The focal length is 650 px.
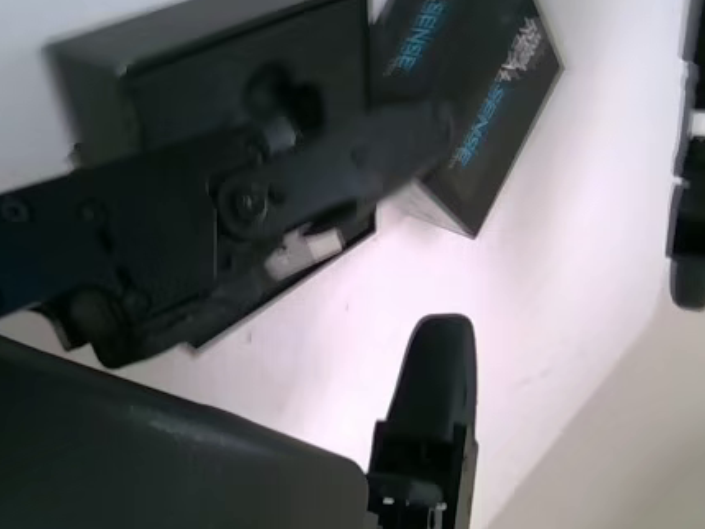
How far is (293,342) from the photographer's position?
29.1 centimetres

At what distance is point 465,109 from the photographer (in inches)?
9.89

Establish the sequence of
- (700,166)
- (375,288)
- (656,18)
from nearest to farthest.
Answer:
(700,166) < (375,288) < (656,18)

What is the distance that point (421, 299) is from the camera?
369 mm

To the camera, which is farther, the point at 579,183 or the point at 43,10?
the point at 579,183

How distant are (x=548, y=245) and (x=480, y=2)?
0.281m

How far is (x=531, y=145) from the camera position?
1.311 ft

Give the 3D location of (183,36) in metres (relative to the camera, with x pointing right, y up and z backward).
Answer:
(-0.040, 0.053, -0.153)

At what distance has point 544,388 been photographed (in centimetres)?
61.5

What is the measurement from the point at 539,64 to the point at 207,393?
0.638 feet

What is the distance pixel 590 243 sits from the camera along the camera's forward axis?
554 millimetres

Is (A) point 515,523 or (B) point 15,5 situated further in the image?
(A) point 515,523

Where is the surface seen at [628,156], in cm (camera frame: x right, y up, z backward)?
(22.3, 8.7, -54.1)

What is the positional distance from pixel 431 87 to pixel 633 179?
1.328 feet

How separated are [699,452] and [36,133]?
3.693ft

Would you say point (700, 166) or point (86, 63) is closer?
point (86, 63)

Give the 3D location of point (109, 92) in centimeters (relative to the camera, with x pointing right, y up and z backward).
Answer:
(-5.5, 3.9, -14.5)

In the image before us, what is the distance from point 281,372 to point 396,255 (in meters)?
0.086

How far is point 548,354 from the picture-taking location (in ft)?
1.918

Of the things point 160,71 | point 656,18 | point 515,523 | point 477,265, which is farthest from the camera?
point 515,523

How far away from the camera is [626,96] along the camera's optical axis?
484 millimetres

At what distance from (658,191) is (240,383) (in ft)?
1.717

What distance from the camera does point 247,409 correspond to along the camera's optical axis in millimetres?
282
